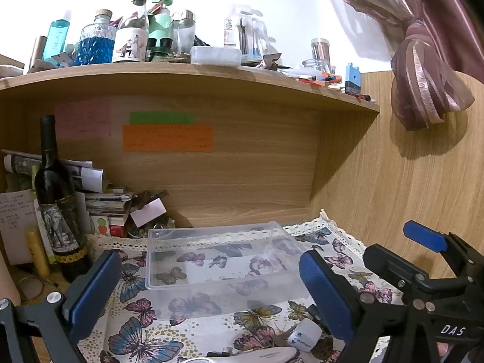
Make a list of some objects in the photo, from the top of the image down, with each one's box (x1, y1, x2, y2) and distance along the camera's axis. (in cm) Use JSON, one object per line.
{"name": "clear glass bottle", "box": [75, 9, 117, 65], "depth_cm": 22.3}
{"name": "clear plastic container", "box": [311, 38, 331, 73], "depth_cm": 41.3}
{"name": "clear plastic container", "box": [190, 46, 241, 67], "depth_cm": 22.2}
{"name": "dark wine bottle", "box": [34, 115, 92, 282], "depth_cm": 26.4}
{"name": "orange sticky note", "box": [123, 124, 213, 152], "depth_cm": 45.5}
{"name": "clear plastic container", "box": [145, 222, 309, 321], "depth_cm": 37.6}
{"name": "yellow tube", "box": [24, 226, 50, 278], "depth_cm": 28.4}

